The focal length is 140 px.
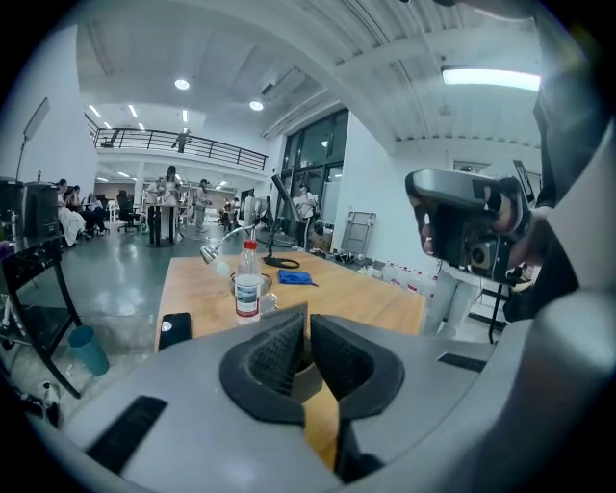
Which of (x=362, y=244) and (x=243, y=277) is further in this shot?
(x=362, y=244)

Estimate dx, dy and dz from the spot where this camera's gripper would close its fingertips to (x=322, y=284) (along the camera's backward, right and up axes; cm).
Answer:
(-56.2, 6.1, -13.4)

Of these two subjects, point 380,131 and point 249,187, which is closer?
point 380,131

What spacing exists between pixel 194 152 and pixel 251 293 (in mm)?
6138

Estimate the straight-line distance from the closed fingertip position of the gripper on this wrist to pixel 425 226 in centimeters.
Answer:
15.5

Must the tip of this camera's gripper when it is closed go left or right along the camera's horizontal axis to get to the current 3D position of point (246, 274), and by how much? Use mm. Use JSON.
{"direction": "left", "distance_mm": 149}

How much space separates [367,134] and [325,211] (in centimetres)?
225.2

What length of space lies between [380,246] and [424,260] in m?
0.860

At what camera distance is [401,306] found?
1.711 feet

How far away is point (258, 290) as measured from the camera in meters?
0.329

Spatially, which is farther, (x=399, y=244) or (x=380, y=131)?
(x=399, y=244)

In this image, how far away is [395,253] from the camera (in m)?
2.494

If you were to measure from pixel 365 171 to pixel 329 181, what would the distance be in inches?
52.13

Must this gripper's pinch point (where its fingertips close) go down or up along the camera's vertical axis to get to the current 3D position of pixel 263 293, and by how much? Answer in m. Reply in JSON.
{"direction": "down", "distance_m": 0.125}

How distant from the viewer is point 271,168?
5.210 m

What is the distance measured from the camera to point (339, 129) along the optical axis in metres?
3.572

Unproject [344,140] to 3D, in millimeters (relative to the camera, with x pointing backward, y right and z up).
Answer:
(-3492, 1003, 2948)

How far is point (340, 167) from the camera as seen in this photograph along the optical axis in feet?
12.174

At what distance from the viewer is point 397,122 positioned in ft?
5.807

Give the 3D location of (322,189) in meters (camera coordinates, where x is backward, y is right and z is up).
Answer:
(-4.097, 0.430, 1.646)

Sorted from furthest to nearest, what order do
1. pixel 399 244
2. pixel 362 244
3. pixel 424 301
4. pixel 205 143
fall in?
pixel 205 143, pixel 362 244, pixel 399 244, pixel 424 301

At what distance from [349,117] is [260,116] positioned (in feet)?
11.370

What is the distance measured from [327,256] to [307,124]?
15.499 ft

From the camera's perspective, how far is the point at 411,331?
364 mm

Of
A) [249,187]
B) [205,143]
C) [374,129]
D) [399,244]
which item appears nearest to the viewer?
[374,129]

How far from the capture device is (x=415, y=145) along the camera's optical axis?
207.2 centimetres

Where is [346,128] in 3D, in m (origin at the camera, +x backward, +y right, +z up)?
(-3.405, 1.099, 3.319)
